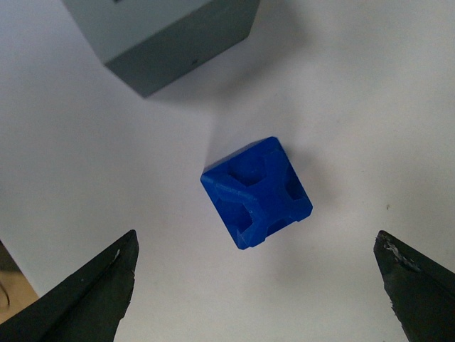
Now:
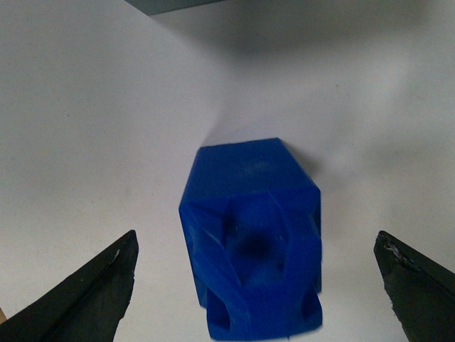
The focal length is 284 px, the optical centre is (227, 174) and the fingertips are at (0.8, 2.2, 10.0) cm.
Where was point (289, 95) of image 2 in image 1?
[249, 111]
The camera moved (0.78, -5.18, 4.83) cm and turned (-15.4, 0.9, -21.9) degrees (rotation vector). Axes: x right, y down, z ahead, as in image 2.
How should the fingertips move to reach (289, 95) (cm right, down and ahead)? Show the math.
Same point in image 1: (249, 111)
Lens distortion: small
Without the rotation = (249, 111) rotated by (15.4, -0.9, 21.9) degrees = (286, 40)
Disparity in y = 40 - 95 = -55 px
Pixels from centre = 40 - 174 = -134 px
Depth = (focal length * move down - pixels from centre * move ahead) / disparity = (284 * (-5.18) - (-134) * 4.83) / (-55) = (-1471.12 - (-647.22)) / (-55) = -823.9 / (-55) = 15.0 cm
Right of the camera = (x - centre x) * depth / focal length = (289 - 227) * 15.0 / 284 = 3.3 cm
Down from the camera = (y - centre y) * depth / focal length = (95 - 174) * 15.0 / 284 = -4.2 cm
Offset = (right, down, depth) - fingertips = (3.3, -4.2, 15.0) - (0.8, 2.2, 10.0) = (2.5, -6.4, 5.0) cm
Is that point where the fingertips would close? no
